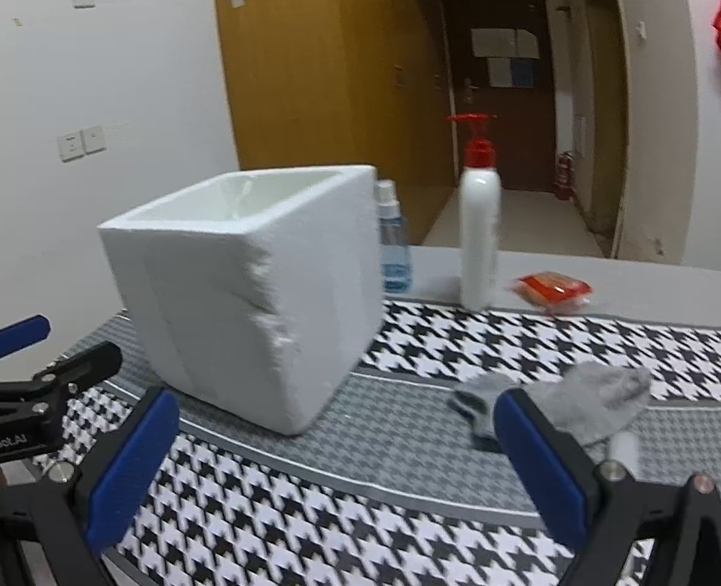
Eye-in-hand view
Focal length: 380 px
Quick one: the surface at (x=310, y=159) or the surface at (x=185, y=564), which is farther out from the camera? surface at (x=310, y=159)
Quick one: the surface at (x=502, y=302) or the surface at (x=293, y=563), which is farther out from the camera? surface at (x=502, y=302)
Quick one: the surface at (x=445, y=277) or the surface at (x=43, y=302), which is farther out from the camera? surface at (x=43, y=302)
Guess how far the surface at (x=245, y=380) is from the lens. Measure in meters. Digits only. 0.254
How far apart, point to point, are the surface at (x=445, y=277) and the surface at (x=502, y=302), in meters? Digits only. 0.092
